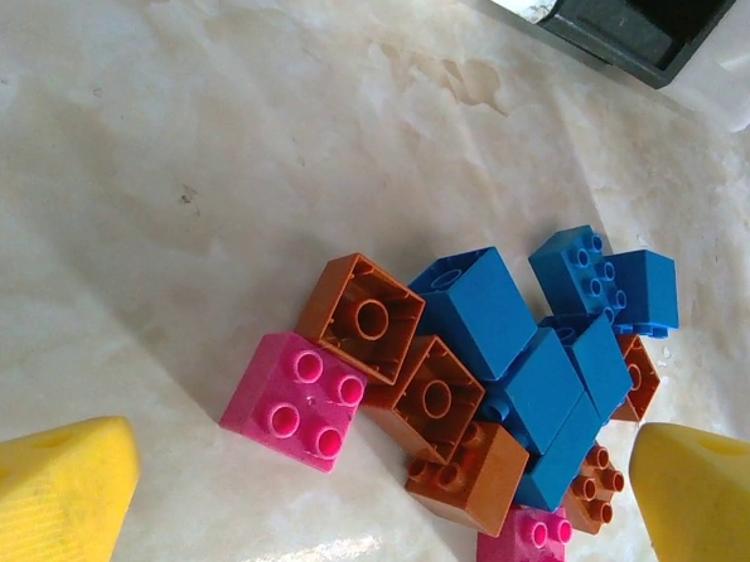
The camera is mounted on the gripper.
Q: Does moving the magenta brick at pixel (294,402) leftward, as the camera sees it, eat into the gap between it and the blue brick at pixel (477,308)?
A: No.
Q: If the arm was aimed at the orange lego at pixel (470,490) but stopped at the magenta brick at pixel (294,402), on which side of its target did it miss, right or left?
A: Left.
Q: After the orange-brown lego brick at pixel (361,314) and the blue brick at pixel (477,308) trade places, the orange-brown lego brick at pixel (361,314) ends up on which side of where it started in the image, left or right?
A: Right.
